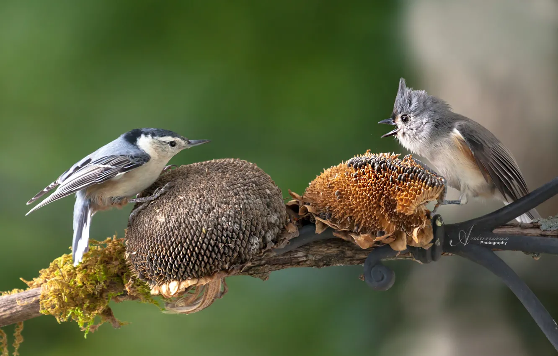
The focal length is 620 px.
Camera distance of the dried sunflower head at [205, 229] (m)? Round it. Digits only. 0.47
Compute the depth of point [153, 278] in camera coordinates. Answer in m. Round it. Digits only. 0.48
Guess how far point [377, 201] is from the lens. Answer in m. Round it. Digits only. 0.49
How far away from the viewer does point [538, 246] sit (m)? Round it. Digits only. 0.49
So is point [233, 240] further from the camera than 1.1m, would you say? Return a boolean. false
Taking depth into account, what's the distance between the dried sunflower head at [205, 229] and point [153, 278] (m)? Round it. Digits only. 0.06
Estimate, in the real 3D scene, the distance from point [377, 201] to point [233, 240]. Answer in m. Round it. Digits only. 0.12
